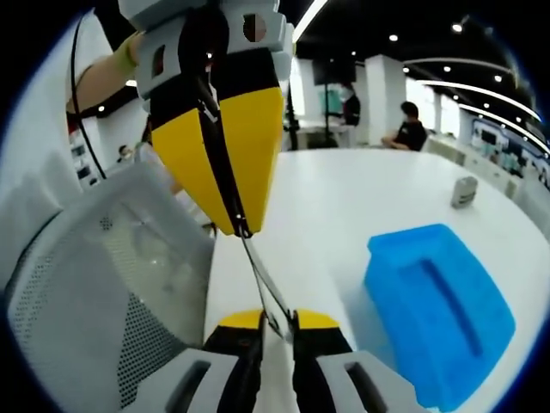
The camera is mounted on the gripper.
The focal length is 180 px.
Now find how far the surface at (392, 84) is from the surface at (175, 136). No need to be exact. approx. 434cm
Where along the depth axis is the surface at (392, 84), counting from the camera? No need to be exact. approx. 238cm
Camera distance of the surface at (175, 136)? No need to be exact. approx. 5cm
Of the surface at (314, 114) and the surface at (375, 112), which lies nearer to the camera? the surface at (375, 112)
